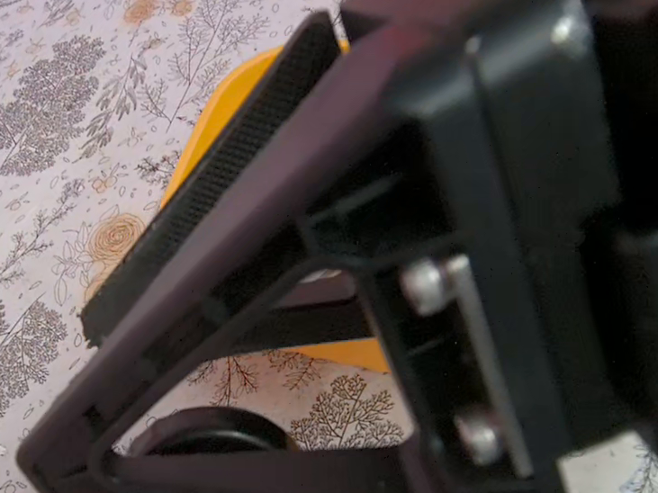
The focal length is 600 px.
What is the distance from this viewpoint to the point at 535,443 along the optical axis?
2.82 inches

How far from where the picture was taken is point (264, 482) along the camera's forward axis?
87 mm

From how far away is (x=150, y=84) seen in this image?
0.475 metres

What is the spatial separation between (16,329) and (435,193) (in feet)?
1.146

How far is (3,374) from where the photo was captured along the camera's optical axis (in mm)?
322

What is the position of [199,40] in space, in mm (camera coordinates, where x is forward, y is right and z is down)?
(500, -108, -149)

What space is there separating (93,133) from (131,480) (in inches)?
15.98

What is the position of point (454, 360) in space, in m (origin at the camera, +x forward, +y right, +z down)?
(0.078, 0.015, 0.014)

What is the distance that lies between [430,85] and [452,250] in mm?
15

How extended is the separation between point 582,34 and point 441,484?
51 mm

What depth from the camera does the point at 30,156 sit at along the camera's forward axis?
1.439ft

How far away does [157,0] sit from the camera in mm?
546

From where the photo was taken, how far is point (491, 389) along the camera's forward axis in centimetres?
7.0

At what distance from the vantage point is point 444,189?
0.202 feet

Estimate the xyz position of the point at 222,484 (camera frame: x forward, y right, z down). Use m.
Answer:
(0.087, -0.016, 0.034)

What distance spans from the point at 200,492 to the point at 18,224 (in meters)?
0.372

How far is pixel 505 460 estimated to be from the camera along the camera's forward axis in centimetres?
7.6

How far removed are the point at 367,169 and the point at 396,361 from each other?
2.4 cm
